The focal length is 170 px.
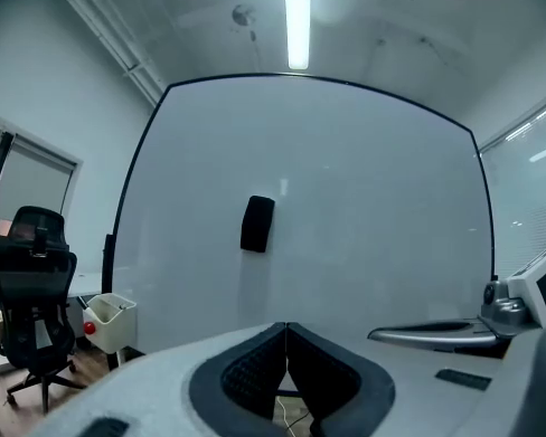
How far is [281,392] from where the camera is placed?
10.10 inches

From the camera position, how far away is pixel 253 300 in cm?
31.7

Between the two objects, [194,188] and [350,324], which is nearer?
[350,324]

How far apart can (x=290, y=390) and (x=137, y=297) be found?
432mm

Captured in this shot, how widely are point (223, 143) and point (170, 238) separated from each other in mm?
262

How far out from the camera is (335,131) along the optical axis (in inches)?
15.55

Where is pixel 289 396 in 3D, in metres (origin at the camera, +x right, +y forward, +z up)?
(0.029, 0.250, -0.388)

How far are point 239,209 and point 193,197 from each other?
0.121 meters

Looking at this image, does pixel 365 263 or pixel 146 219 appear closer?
pixel 365 263

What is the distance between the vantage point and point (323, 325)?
29.2cm

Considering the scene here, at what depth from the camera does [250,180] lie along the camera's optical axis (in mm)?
378

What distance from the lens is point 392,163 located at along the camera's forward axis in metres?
0.365

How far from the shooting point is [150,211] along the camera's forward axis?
1.259 feet

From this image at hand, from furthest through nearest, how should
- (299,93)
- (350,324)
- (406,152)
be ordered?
(299,93), (406,152), (350,324)

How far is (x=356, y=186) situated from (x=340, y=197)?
4.9cm

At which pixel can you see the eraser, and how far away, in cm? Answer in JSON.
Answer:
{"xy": [256, 224], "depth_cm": 32.2}

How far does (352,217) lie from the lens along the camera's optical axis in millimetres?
341

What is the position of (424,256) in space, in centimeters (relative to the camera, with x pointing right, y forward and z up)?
(35.8, 30.5, -8.0)
